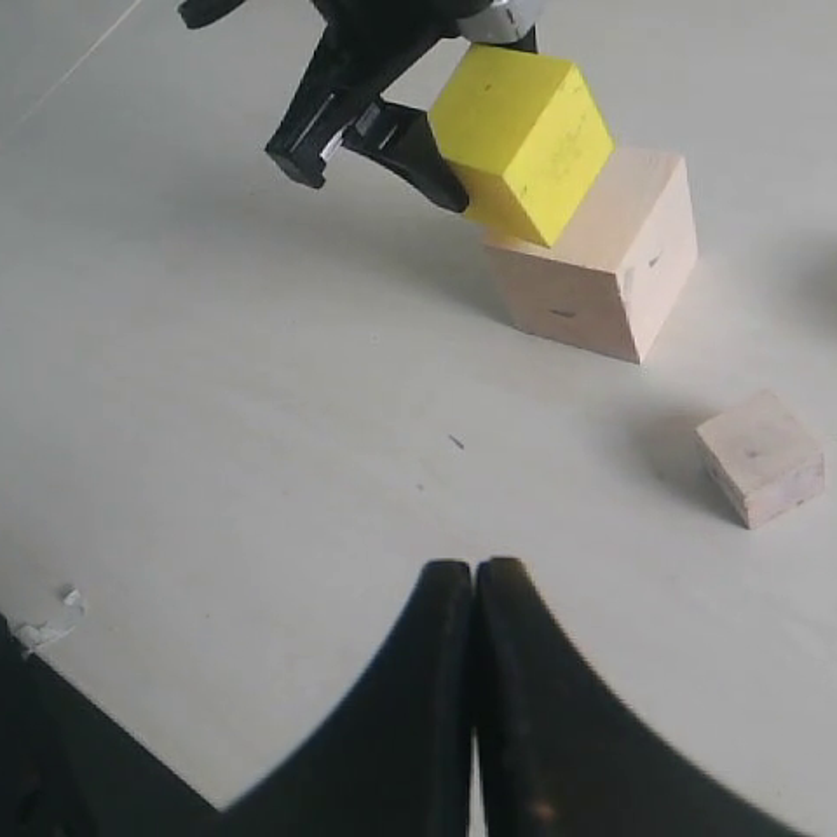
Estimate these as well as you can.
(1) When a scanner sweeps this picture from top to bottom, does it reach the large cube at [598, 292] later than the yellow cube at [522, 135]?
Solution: yes
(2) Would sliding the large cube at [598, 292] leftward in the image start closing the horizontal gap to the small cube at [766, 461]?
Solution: no
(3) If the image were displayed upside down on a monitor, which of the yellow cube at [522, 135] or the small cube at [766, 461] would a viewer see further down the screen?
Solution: the yellow cube
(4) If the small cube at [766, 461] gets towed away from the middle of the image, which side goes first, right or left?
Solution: right
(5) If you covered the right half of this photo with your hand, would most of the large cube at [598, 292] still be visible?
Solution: no
